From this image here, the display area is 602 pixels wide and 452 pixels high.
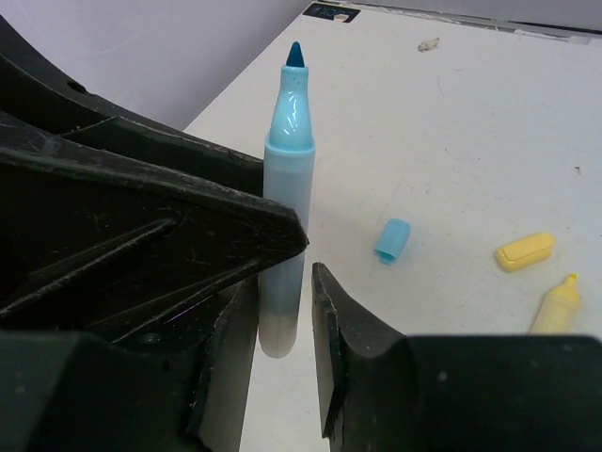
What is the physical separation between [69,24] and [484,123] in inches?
20.77

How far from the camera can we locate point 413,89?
476 millimetres

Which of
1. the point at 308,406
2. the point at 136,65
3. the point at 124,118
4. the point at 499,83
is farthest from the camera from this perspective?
the point at 136,65

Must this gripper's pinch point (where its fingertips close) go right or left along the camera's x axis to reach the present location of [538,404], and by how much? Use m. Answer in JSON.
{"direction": "right", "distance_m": 0.026}

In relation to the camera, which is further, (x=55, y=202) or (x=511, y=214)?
(x=511, y=214)

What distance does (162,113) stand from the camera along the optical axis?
60.7 centimetres

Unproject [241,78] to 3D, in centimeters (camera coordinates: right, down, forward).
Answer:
(-10.1, -25.6, 61.4)

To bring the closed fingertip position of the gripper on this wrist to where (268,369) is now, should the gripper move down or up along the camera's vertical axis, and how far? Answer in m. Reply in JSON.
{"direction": "down", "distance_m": 0.118}

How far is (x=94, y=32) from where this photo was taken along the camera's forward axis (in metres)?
0.49

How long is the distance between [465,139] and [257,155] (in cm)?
26.4

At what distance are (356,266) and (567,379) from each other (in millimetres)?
351

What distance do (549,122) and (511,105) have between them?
4.6 centimetres

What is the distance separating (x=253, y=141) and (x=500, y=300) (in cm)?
37.1

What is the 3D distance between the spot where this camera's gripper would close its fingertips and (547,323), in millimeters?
254

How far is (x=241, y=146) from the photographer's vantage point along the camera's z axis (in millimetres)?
531

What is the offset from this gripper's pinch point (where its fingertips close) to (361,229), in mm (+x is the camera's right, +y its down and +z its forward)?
(72, -19, 251)

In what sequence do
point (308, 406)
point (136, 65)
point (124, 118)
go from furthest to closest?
point (136, 65)
point (308, 406)
point (124, 118)

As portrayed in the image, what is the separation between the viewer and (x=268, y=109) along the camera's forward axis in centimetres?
55.1

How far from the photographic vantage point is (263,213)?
9.8 centimetres

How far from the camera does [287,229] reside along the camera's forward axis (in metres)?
0.10

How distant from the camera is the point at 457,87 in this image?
45.4cm

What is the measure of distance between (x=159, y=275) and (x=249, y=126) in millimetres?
475

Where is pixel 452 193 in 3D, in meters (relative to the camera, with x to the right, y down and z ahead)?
(0.159, -0.040, 0.385)

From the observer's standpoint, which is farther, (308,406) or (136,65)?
(136,65)

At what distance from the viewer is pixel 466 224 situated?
0.36m

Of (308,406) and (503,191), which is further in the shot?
(503,191)

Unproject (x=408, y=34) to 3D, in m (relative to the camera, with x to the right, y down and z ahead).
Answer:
(0.157, -0.287, 0.533)
